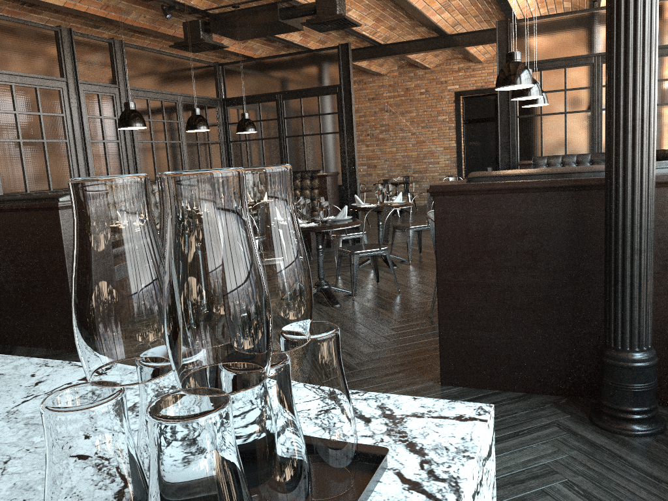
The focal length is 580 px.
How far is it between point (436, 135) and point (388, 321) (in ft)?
36.6

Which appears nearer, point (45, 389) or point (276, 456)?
point (276, 456)

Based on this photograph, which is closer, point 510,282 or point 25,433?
point 25,433

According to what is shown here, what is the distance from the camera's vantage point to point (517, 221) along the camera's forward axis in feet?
9.93

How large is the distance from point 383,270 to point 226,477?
21.0 ft

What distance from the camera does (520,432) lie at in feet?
8.95

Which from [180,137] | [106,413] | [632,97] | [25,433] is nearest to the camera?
[106,413]

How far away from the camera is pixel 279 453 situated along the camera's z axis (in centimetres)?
61

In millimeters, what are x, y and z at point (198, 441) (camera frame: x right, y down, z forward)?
(-117, 165, 499)

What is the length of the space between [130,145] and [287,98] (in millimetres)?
2729

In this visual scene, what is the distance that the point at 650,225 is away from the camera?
2538 millimetres

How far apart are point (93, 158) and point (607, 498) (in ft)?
22.4

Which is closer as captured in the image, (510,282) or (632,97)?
(632,97)

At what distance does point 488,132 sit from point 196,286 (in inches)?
600

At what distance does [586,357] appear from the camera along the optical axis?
300 centimetres

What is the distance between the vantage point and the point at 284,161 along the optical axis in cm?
957

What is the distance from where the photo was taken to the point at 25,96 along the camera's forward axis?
6375mm

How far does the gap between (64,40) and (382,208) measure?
4255 mm

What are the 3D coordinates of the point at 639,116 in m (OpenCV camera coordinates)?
(1.30, -0.57, 2.46)

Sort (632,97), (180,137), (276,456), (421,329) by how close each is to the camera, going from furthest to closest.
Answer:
(180,137) → (421,329) → (632,97) → (276,456)

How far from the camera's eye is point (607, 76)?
8.29ft

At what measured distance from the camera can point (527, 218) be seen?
3006 millimetres

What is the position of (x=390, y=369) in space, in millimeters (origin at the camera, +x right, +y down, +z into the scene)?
(356, 750, 3647)
